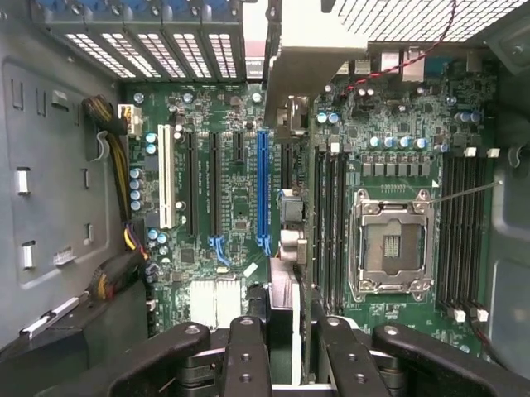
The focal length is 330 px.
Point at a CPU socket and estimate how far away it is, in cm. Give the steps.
Pixel: (391, 231)
Edge pixels: (391, 200), (391, 293)
Apparent size = 293 - 200 = 93 px
Actual size ~ 8.4 cm
Depth = focal length * actual size / apparent size = 330 * 8.4 / 93 = 29.8 cm
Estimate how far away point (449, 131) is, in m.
0.287
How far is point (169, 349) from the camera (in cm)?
9.0
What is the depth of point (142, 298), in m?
0.263
